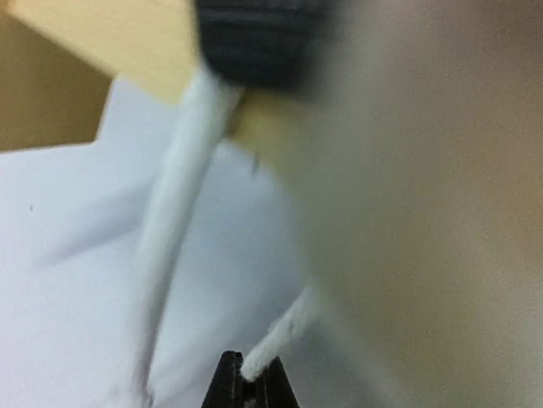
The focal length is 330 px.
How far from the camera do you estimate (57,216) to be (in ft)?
0.584

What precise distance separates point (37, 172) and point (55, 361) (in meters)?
0.144

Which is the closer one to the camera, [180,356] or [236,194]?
[180,356]

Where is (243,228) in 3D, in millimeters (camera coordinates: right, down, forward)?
(-19, 17, 226)

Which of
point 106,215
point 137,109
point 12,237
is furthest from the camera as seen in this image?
point 137,109

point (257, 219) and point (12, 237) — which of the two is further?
point (257, 219)

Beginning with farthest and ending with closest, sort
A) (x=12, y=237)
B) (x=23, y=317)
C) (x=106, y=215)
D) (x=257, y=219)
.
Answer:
(x=257, y=219) → (x=106, y=215) → (x=12, y=237) → (x=23, y=317)

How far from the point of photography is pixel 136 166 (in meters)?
0.239

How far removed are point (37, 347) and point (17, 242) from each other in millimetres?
69

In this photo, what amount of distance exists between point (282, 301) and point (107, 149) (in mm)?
181

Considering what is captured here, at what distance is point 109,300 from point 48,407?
0.213 ft

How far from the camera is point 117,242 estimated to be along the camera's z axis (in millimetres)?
181

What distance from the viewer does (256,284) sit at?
19.3 cm

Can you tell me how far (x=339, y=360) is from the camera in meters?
0.167

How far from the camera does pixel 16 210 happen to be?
168 mm

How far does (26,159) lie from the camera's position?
0.668 ft

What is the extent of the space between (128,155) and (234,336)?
0.168m

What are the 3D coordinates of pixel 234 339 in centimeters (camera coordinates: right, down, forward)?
(-1.8, 7.0, 16.1)

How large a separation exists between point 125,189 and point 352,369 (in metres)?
0.187

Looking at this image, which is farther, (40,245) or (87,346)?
(40,245)

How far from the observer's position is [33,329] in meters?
0.122

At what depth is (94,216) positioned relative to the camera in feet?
0.620

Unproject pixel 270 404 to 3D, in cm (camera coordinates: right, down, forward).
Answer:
(0.0, 4.6, 6.6)
